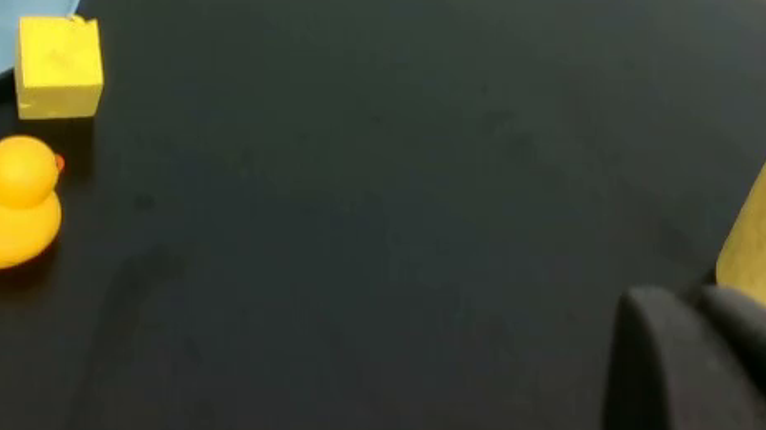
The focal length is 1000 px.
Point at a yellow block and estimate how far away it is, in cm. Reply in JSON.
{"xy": [60, 65], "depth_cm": 38.6}
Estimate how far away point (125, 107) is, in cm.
41.4
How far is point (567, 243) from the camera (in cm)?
40.9
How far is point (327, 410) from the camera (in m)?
0.331
